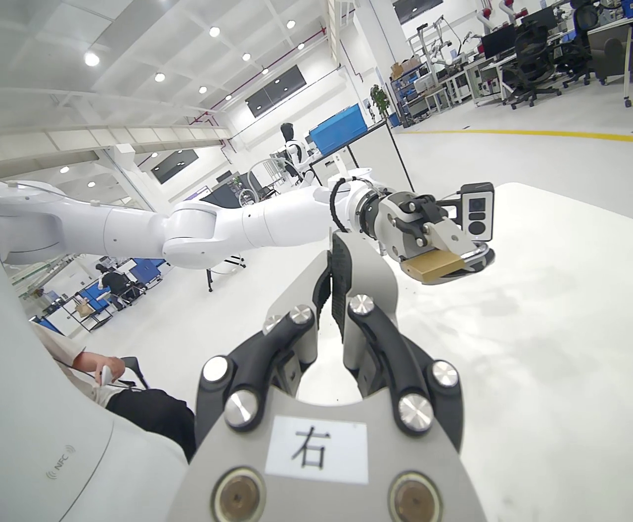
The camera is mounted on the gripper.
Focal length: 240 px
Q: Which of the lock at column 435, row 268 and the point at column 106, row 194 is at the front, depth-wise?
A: The lock at column 435, row 268.
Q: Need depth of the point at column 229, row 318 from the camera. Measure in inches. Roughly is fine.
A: 106 in.
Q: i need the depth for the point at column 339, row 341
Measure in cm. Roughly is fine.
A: 46 cm.
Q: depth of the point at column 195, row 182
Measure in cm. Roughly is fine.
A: 658 cm.
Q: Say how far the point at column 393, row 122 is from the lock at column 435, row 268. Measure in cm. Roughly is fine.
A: 749 cm.
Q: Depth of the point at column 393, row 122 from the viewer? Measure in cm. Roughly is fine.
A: 645 cm.
